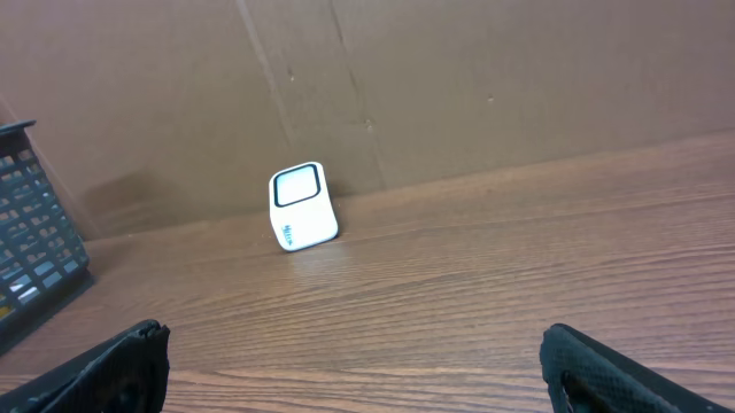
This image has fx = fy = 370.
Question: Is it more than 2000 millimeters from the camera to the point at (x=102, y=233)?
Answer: No

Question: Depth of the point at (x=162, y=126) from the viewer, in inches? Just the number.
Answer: 28.0

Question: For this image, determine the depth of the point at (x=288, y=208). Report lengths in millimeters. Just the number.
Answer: 534

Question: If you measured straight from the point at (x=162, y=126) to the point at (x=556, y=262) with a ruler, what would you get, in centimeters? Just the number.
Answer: 70.4

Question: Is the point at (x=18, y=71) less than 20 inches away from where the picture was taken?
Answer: No

